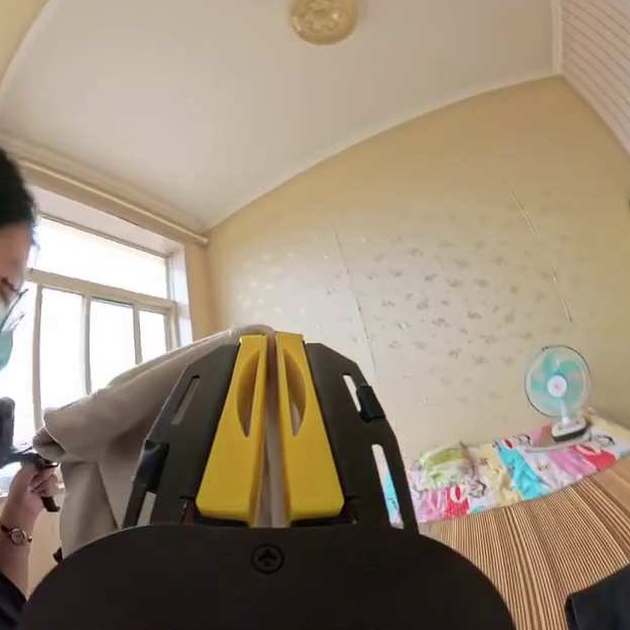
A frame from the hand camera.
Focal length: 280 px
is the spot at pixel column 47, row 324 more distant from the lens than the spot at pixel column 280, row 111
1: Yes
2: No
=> 2
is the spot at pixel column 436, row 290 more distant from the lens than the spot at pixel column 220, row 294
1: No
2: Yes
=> 1
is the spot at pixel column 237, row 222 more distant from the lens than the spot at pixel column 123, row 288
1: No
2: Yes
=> 2
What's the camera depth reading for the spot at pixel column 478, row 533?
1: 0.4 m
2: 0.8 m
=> 2
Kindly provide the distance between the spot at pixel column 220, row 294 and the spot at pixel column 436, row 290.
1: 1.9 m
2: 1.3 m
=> 1
